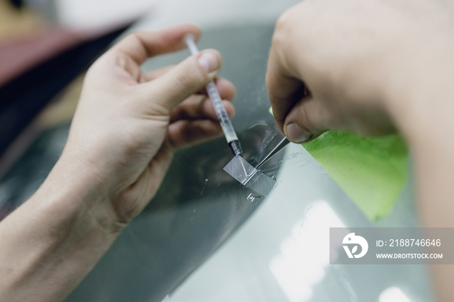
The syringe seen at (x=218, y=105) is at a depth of 29.6 centimeters.
